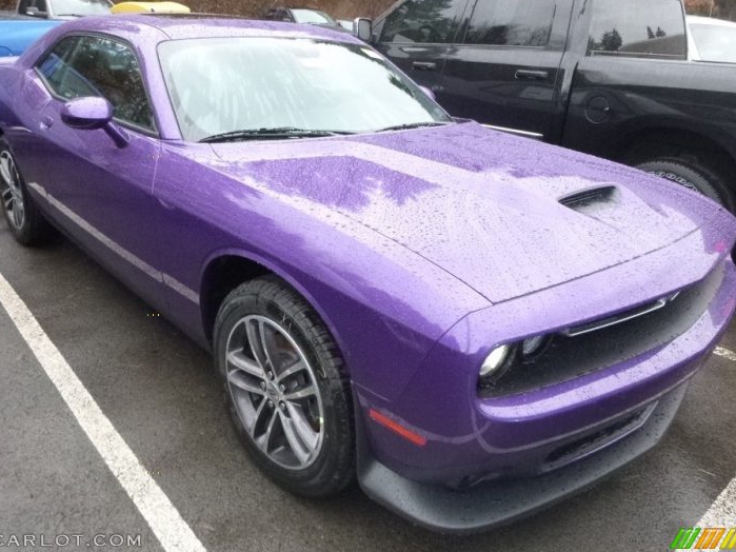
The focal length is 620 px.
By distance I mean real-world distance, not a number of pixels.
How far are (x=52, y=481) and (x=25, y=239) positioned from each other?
245cm

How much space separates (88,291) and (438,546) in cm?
259

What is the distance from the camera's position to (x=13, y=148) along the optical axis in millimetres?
3888

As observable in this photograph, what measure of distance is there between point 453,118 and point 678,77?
4.85 feet

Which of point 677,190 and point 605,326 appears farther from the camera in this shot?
point 677,190

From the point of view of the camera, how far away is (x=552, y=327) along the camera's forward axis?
5.18ft

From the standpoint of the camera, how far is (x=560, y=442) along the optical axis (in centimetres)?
169

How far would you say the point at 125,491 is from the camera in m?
2.18

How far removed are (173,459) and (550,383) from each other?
4.80 ft

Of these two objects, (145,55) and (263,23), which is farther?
(263,23)

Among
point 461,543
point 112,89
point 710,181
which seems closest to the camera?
point 461,543

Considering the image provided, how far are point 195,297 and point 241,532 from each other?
87 centimetres

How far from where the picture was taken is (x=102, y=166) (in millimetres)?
2786

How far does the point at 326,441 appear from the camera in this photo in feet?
6.26

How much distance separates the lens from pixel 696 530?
214 centimetres

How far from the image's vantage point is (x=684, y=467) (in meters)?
2.44

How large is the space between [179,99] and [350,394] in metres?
1.53

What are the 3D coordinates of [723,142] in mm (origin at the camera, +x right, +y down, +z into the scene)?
(2044, -767, 3556)

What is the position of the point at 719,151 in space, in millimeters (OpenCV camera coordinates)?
(2091, -744, 3682)

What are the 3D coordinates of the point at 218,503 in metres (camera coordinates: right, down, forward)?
(-0.52, 0.79, 2.16)

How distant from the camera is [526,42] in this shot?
449 cm

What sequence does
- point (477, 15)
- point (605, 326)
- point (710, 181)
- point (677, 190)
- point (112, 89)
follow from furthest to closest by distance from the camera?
point (477, 15) → point (710, 181) → point (112, 89) → point (677, 190) → point (605, 326)
